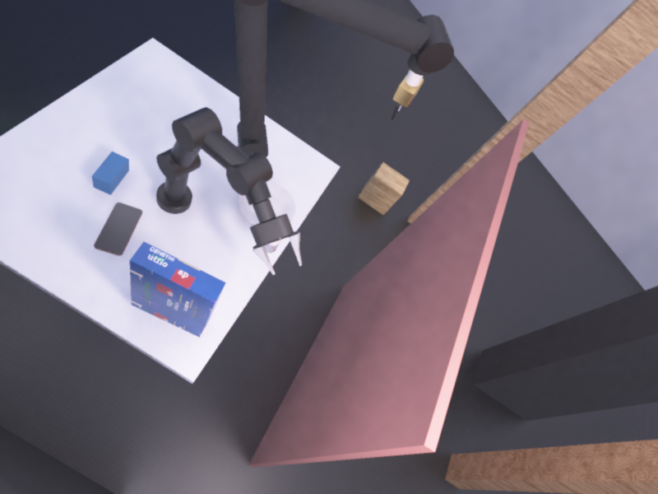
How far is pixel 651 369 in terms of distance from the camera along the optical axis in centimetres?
156.2

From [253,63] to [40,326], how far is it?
1320 millimetres

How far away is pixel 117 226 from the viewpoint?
3.824ft

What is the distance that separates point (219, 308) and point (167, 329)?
0.14 metres

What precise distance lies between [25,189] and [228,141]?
1.957 ft

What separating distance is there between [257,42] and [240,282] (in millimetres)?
635

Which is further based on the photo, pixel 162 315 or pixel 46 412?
pixel 46 412

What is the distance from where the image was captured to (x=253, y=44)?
0.97m

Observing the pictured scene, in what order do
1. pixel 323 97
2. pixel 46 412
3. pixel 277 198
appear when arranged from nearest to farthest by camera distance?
1. pixel 277 198
2. pixel 46 412
3. pixel 323 97

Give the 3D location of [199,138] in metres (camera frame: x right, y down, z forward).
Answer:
(-0.287, -0.239, 0.942)

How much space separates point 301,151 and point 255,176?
0.59 m

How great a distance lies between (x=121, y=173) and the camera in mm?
1210

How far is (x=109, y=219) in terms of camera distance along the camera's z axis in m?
1.17

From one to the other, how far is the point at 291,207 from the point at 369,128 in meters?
1.61

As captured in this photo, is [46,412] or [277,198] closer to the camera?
[277,198]

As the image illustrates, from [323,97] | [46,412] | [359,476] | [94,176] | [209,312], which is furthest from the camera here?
[323,97]

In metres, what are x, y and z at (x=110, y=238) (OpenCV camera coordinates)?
(-0.587, -0.023, 1.145)

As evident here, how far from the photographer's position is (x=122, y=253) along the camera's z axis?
1.14 m

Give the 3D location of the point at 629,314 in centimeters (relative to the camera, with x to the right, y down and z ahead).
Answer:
(111.5, 25.2, 157.9)

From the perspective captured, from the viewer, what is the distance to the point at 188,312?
1.00m

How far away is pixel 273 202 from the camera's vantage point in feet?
4.58

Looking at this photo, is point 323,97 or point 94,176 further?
point 323,97

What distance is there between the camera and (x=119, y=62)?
1.42m
